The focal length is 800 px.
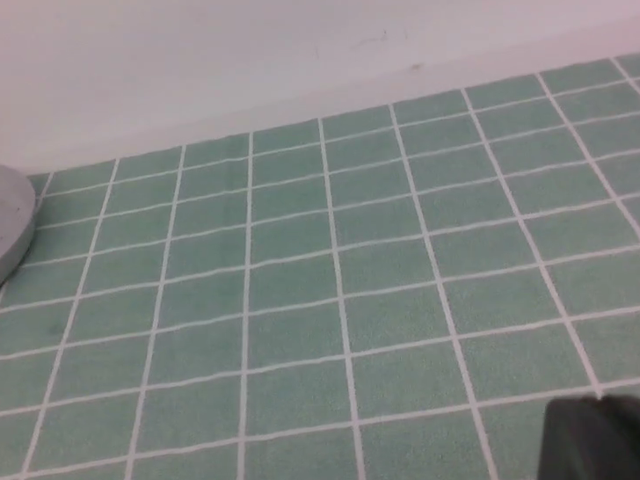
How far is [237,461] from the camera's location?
0.322m

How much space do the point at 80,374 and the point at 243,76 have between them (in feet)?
0.872

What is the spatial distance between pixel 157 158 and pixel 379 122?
154mm

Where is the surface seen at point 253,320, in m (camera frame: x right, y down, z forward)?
(-0.033, 0.040, 0.392)

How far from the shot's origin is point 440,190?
1.486 ft

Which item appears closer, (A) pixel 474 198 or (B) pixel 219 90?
(A) pixel 474 198

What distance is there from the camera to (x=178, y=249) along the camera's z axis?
1.492 ft

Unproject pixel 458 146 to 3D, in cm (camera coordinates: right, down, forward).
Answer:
(8.3, -5.6, 48.8)

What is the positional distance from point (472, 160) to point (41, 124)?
0.306 meters

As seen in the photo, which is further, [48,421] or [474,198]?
[474,198]

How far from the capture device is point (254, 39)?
552mm

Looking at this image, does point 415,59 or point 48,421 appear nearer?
point 48,421

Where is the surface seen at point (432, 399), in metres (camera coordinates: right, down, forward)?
(0.046, 0.066, 0.331)

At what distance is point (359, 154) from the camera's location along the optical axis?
0.502 meters

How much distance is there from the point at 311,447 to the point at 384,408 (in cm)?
3.5

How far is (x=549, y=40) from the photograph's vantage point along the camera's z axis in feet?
1.884

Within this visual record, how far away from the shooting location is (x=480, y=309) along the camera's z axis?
1.215 feet

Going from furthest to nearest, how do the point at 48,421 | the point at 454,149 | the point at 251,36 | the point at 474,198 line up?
the point at 251,36, the point at 454,149, the point at 474,198, the point at 48,421

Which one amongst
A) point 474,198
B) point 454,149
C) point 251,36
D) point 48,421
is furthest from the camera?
point 251,36

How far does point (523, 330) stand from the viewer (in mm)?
354

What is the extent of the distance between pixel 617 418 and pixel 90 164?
50.6 cm

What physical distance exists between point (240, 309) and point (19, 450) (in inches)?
4.83

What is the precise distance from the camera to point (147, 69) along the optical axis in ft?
1.819
